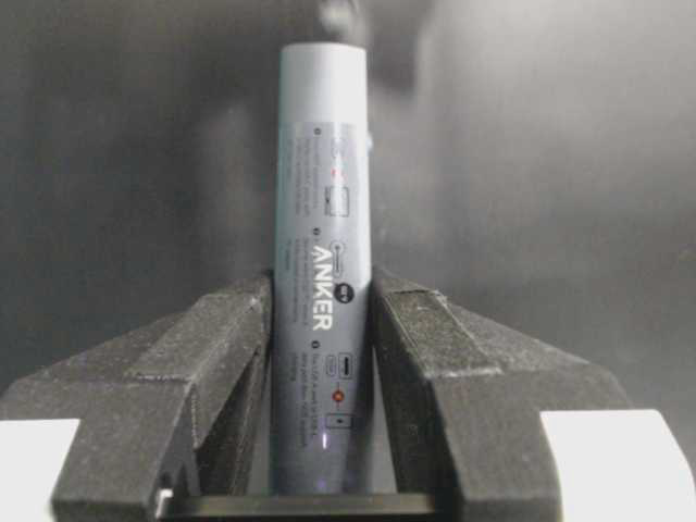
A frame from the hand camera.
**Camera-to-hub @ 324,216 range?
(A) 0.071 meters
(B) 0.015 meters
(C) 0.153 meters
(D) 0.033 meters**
C

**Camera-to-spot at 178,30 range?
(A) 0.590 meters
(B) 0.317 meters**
B

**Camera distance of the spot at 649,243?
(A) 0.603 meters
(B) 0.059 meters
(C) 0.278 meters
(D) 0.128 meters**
C

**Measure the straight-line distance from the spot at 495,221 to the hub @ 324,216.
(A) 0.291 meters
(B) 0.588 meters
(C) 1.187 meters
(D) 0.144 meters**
D

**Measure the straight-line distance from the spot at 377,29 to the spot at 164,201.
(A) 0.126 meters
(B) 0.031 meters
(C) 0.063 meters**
A

